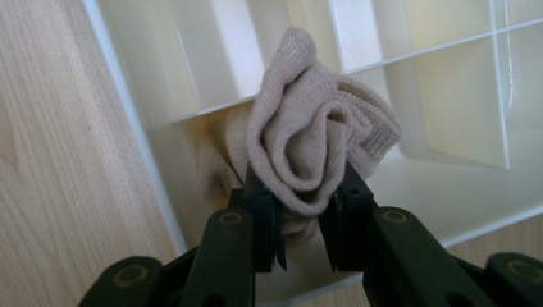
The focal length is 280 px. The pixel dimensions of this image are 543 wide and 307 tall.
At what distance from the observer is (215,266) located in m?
0.05

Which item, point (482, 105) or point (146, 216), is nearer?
point (482, 105)

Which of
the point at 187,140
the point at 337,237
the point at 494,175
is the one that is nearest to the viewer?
the point at 337,237

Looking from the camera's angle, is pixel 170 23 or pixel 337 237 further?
pixel 170 23

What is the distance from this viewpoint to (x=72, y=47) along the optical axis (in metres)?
0.13

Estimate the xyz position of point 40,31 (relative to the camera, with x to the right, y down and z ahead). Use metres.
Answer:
(-0.106, -0.056, 0.127)

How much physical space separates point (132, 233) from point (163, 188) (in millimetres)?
99

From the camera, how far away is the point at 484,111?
0.394 ft

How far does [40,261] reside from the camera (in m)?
0.14

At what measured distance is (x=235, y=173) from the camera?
130 millimetres

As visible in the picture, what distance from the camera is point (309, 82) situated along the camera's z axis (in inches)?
3.18

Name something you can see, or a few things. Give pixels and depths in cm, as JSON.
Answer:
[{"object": "rolled beige sock", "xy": [314, 147], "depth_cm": 7.8}]

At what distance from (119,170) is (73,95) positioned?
42mm

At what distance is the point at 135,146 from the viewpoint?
0.14 meters

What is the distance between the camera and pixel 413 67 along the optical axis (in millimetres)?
153

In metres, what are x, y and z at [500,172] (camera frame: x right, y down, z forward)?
(0.099, 0.008, 0.119)

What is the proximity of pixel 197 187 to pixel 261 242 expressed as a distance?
8.4cm

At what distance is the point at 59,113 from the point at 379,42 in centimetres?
16.8
